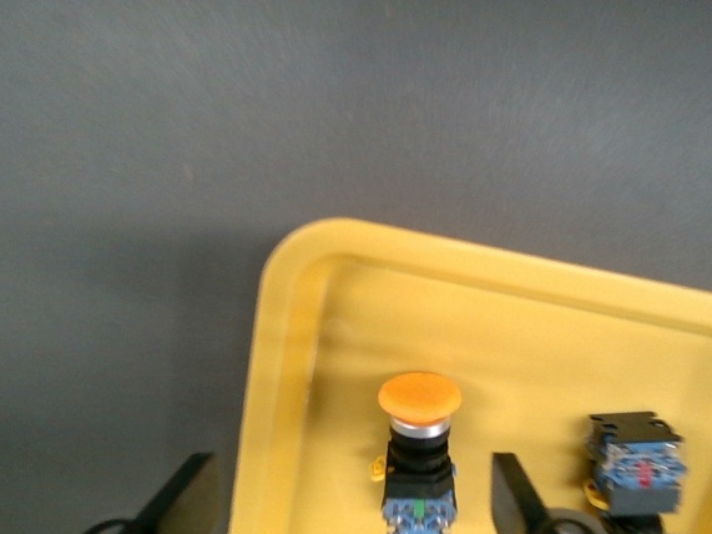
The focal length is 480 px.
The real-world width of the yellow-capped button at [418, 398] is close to 1.5in.
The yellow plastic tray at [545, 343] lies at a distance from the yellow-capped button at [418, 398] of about 2.8in.
